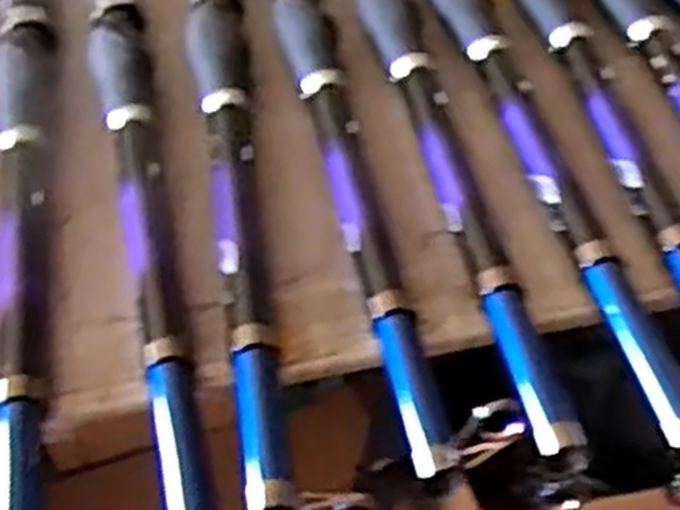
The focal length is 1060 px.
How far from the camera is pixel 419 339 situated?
1.410 feet

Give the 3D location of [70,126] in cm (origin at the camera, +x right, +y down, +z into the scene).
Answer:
(-13.9, -6.6, 56.4)

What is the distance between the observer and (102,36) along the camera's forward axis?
0.610 metres

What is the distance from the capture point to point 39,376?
42.3cm

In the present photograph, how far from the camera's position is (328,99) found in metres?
0.552

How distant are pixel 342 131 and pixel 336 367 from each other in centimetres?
14.3

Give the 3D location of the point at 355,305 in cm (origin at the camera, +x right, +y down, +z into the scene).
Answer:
(0.7, 2.2, 45.1)

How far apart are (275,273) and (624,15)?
25.4 cm

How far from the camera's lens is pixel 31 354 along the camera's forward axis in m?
0.441

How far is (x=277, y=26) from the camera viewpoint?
0.598 m

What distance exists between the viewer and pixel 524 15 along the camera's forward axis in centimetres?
59.7

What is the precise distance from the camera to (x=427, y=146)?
0.513m

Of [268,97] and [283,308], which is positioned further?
[268,97]

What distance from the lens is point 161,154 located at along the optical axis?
53.9 centimetres

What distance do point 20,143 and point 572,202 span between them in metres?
0.279

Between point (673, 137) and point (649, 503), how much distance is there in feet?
1.722

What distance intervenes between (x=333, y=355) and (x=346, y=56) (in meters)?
0.210

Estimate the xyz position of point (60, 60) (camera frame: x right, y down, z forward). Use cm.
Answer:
(-15.8, -11.0, 62.1)

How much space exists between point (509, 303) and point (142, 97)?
25.0 cm
